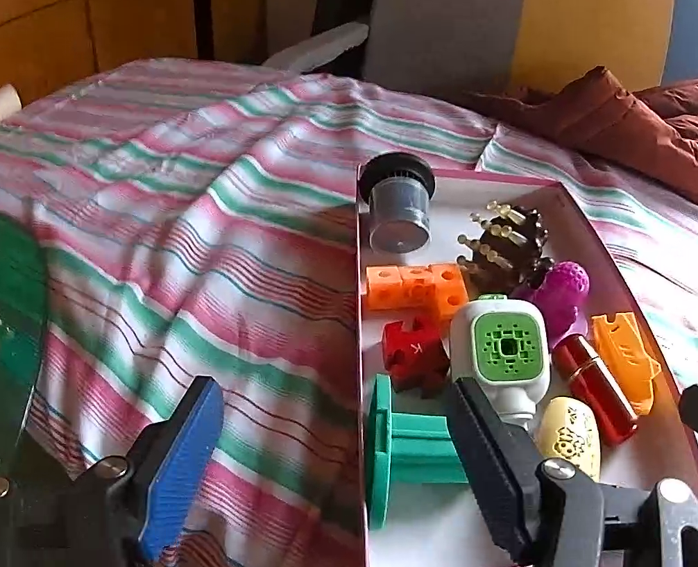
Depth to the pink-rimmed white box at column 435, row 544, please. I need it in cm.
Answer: 16.8 centimetres
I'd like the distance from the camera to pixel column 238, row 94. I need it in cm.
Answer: 53.2 centimetres
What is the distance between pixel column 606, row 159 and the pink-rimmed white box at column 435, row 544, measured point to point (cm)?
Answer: 48.7 centimetres
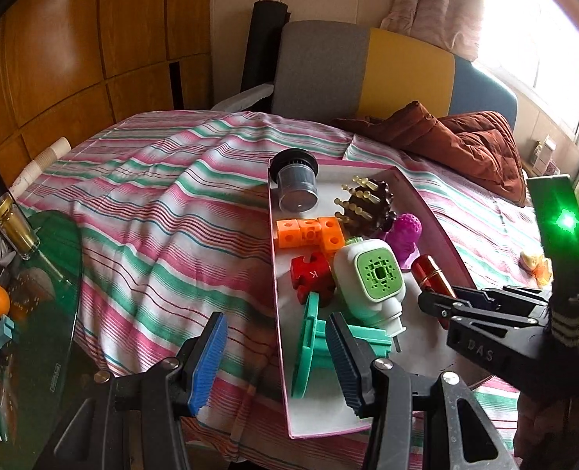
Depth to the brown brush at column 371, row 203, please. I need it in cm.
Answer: 21.9 centimetres
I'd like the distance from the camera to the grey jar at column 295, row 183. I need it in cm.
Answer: 24.4 centimetres
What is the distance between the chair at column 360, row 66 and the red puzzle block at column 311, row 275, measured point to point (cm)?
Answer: 98.0 centimetres
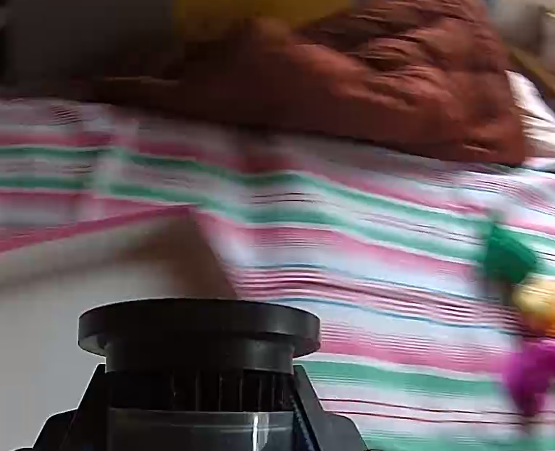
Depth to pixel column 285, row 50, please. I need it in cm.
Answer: 39.1 centimetres
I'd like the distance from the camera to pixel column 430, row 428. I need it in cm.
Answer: 23.9 centimetres
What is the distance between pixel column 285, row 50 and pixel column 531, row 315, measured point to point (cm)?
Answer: 31.3 centimetres
